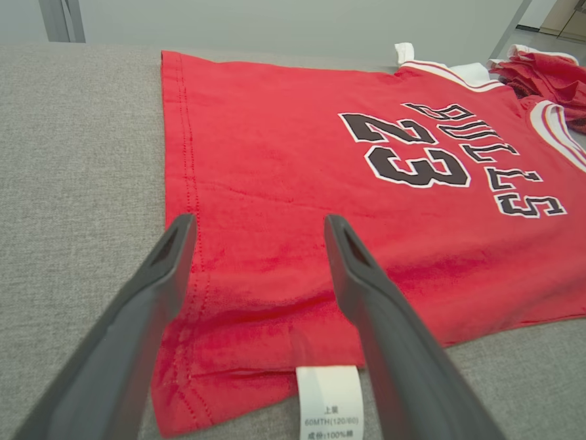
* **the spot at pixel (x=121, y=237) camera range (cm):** 14.8
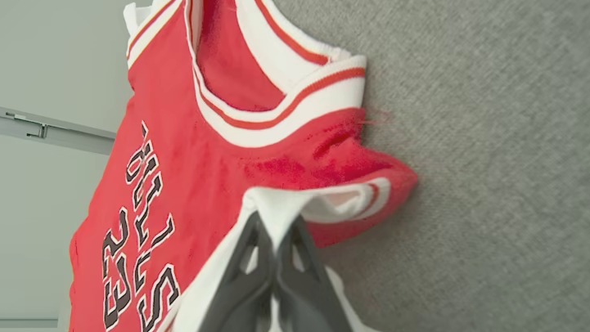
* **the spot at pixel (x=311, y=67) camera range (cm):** 15.7
